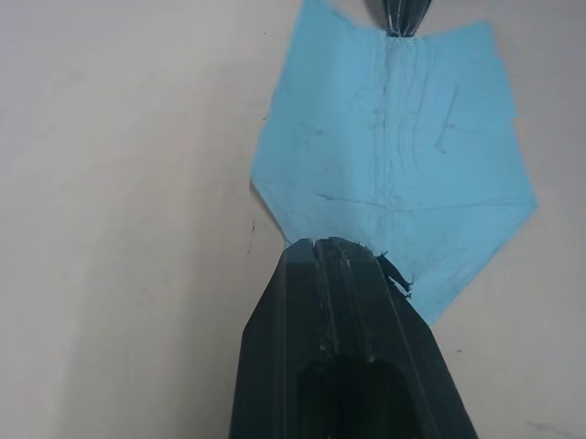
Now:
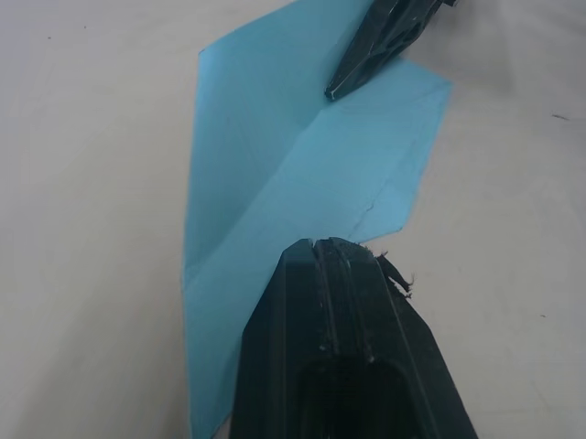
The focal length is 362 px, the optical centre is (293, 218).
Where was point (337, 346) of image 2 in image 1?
on the gripper
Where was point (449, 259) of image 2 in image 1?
hidden
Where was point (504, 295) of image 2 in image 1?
hidden
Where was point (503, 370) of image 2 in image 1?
hidden
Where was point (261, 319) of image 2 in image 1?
on the gripper
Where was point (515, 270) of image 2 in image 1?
hidden
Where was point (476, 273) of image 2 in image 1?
hidden
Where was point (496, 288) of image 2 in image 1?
hidden
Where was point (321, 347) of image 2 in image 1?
on the gripper
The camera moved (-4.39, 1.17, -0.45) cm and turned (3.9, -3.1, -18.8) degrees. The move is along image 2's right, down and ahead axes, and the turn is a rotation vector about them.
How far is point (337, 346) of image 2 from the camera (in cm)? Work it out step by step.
Match in image 1: it moves with the camera, so can't triangulate
Estimated depth ≈ 5.5 cm
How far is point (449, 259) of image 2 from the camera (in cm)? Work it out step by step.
Match in image 1: hidden, so can't triangulate
Estimated depth ≈ 10.9 cm
